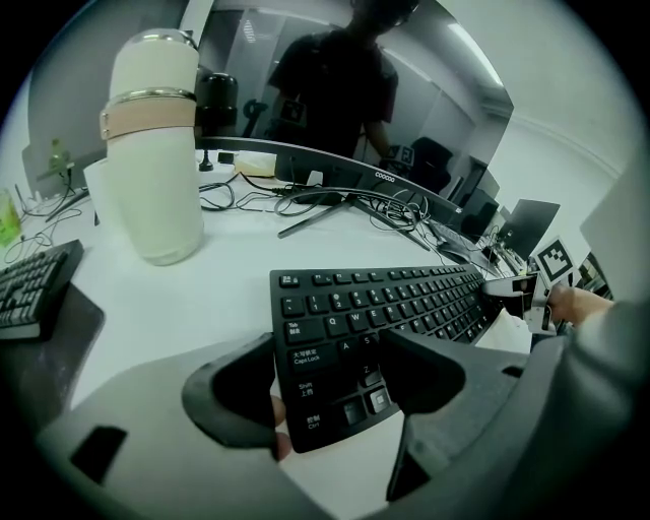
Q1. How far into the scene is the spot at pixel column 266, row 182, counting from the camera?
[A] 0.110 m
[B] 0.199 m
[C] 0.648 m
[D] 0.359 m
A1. [D] 0.359 m

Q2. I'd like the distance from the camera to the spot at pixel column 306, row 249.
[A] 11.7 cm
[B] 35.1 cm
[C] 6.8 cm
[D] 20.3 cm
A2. [D] 20.3 cm

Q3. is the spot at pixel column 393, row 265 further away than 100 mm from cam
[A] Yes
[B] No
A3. [A] Yes

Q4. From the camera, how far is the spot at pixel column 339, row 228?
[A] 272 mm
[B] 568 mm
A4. [A] 272 mm

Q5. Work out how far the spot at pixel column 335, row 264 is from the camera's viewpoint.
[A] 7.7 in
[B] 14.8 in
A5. [A] 7.7 in

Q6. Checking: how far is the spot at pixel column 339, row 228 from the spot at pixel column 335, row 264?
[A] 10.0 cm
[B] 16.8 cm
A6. [A] 10.0 cm

